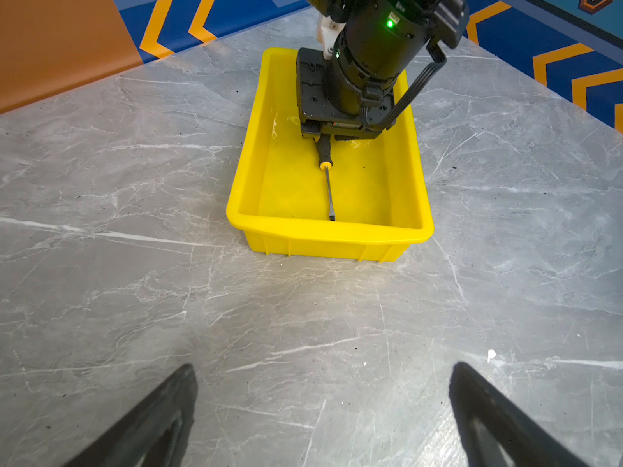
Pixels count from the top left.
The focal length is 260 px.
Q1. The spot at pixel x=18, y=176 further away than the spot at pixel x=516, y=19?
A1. No

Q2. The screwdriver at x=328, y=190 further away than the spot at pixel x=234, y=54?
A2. No

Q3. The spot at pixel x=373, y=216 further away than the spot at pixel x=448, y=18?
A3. Yes

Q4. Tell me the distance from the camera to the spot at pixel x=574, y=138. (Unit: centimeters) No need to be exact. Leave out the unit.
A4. 40

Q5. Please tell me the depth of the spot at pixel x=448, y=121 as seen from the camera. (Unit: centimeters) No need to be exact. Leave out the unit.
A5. 40

